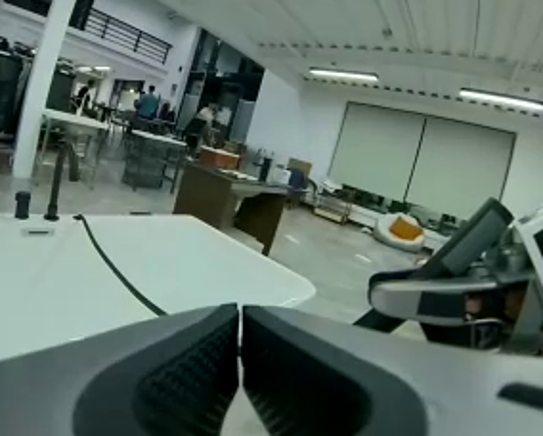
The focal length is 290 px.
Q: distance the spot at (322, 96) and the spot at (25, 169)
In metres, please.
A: Straight-line distance, the spot at (322, 96) to the spot at (25, 169): 4.86 metres.
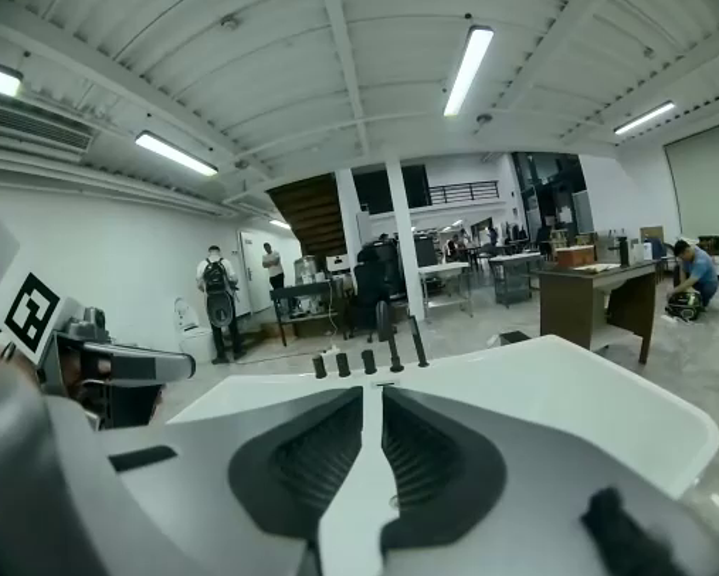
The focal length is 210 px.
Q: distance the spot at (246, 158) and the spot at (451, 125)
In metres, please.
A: Straight-line distance, the spot at (246, 158) to the spot at (451, 125): 3.15 metres.
